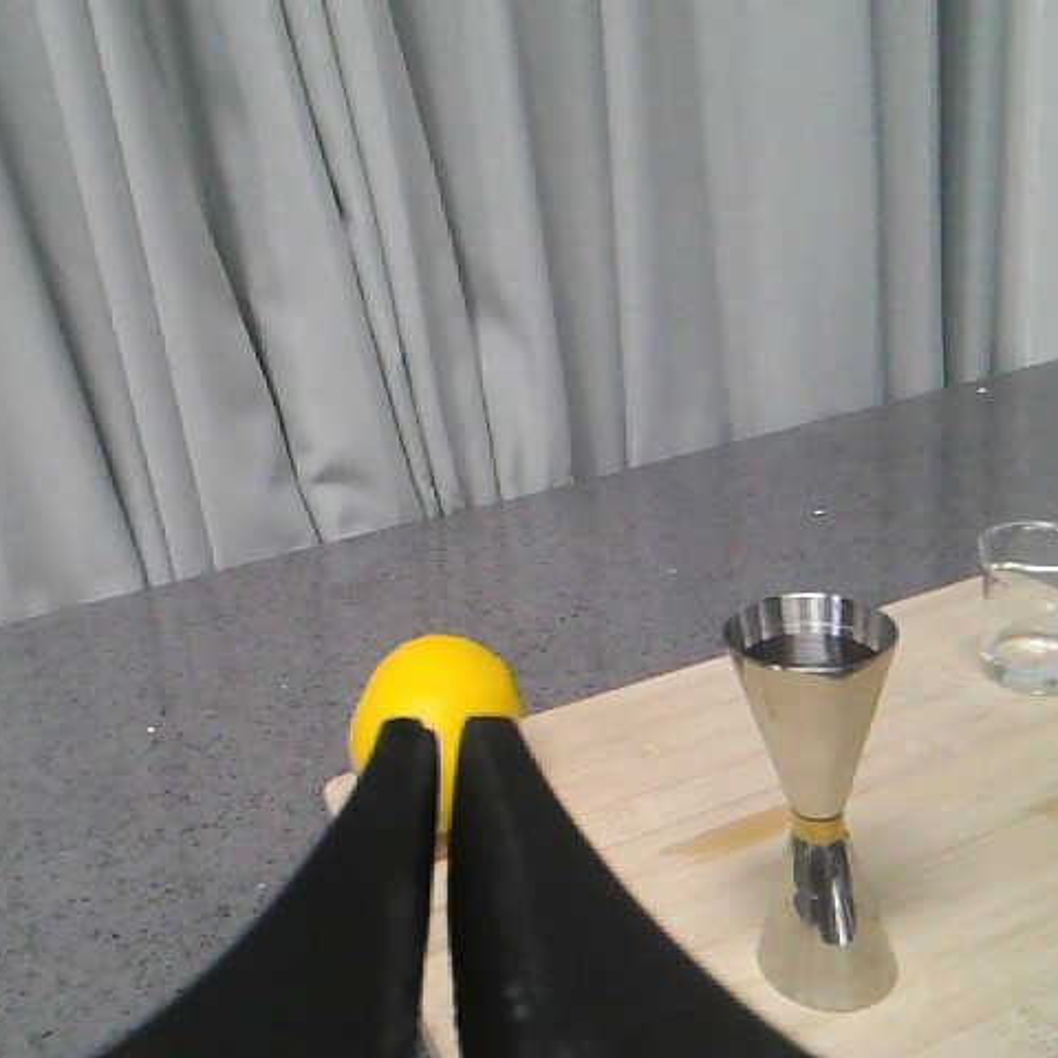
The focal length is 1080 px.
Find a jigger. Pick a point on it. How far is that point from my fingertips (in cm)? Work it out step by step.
Where the fingertips would meet: pixel (445, 793), depth ≈ 11.6 cm
Jigger: pixel (812, 651), depth ≈ 31.8 cm
Forward = object depth - fingertip depth = 31.8 - 11.6 = 20.2 cm
Right of the fingertips ≈ 10.6 cm
Down from the fingertips ≈ 1.6 cm
Straight-line distance = √(forward² + right² + down²) = √(20.2² + 10.6² + 1.6²) = 22.9 cm
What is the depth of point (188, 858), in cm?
46.4
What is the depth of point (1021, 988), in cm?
32.4
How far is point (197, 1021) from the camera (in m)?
0.064
